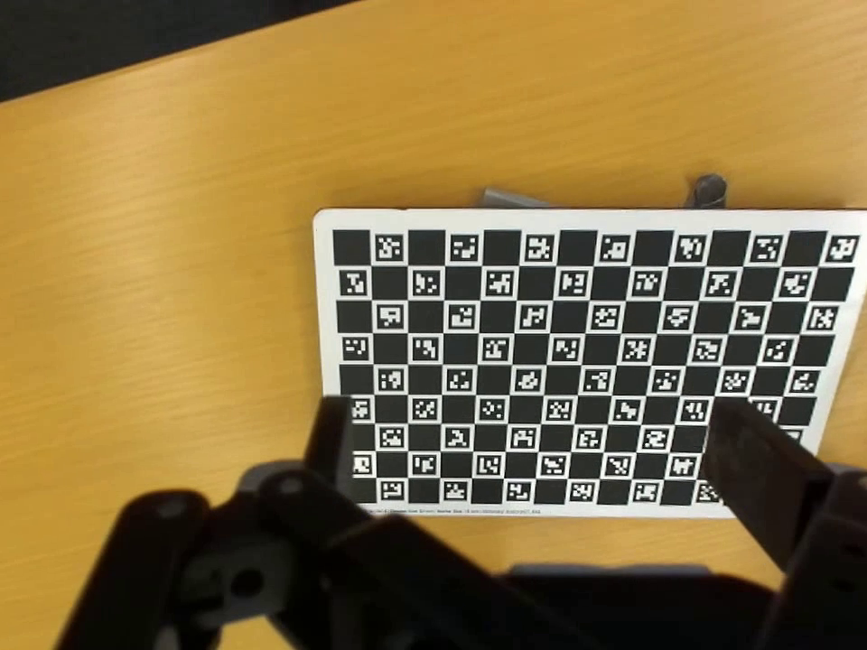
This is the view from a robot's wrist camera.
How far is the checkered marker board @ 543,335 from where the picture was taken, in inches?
14.7 inches.
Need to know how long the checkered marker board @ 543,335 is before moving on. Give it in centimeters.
29.8 centimeters.
